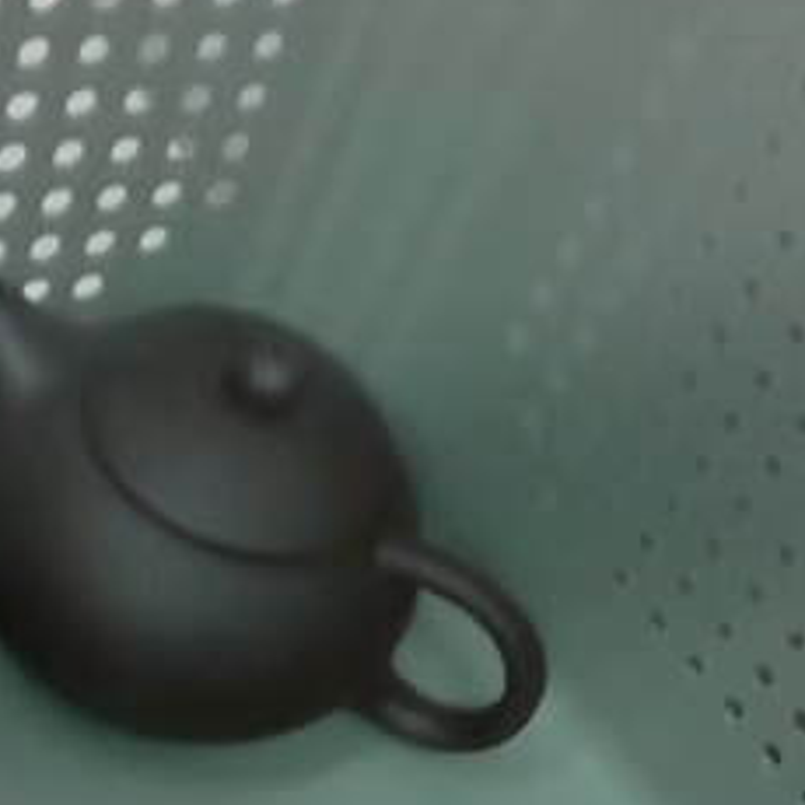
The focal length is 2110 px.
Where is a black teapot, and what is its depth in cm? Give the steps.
Location: (190, 551)
Edges: (241, 740), (265, 320)
Size in the image = sqrt((265 - 241)^2 + (740 - 320)^2) = 421 px
True size ≈ 7.1 cm
Depth = focal length * true size / size in the image = 2110 * 7.1 / 421 = 35.6 cm
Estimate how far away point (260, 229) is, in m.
0.380
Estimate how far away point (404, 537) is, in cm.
35.4
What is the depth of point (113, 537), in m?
0.335
